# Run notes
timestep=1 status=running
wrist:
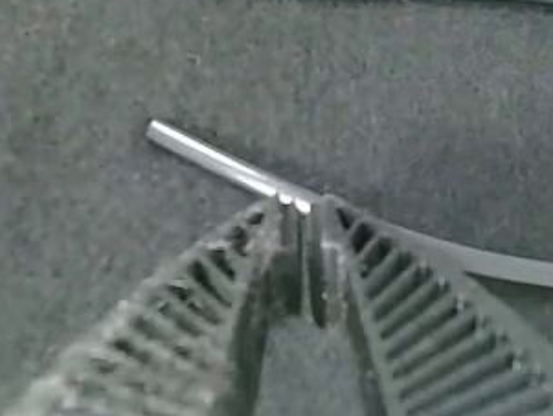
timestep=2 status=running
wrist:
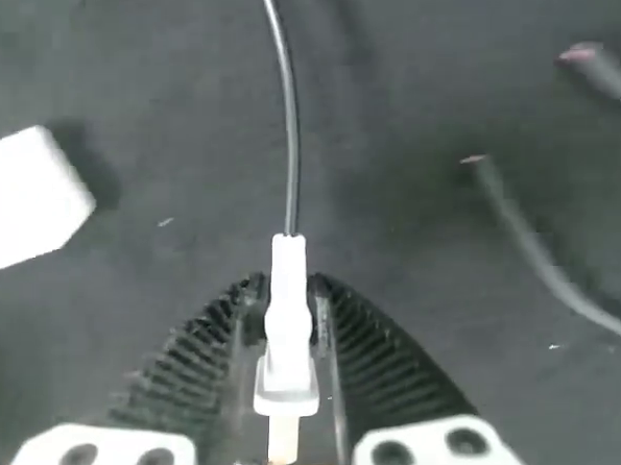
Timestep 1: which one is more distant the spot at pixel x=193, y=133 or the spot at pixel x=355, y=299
the spot at pixel x=193, y=133
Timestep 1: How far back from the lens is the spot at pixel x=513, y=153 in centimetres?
Roughly 16.3 cm.
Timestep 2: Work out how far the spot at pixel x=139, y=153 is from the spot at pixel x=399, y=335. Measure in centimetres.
The distance is about 9.2 cm.
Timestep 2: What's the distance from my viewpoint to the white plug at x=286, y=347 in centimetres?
It's 12.2 cm away.
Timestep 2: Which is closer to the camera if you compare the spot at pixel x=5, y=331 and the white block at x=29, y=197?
That would be the white block at x=29, y=197.
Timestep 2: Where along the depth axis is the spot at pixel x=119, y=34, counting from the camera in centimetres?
It's 12.3 cm away.
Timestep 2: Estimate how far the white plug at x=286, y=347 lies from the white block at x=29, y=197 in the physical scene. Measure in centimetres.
It comes to 9.1 cm.
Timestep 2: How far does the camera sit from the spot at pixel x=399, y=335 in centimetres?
Close to 10.5 cm.
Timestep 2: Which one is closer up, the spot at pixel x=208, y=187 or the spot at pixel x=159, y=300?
The spot at pixel x=208, y=187 is nearer the lens.
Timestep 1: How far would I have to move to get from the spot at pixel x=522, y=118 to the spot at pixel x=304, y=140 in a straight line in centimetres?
Somewhere around 4.4 cm.
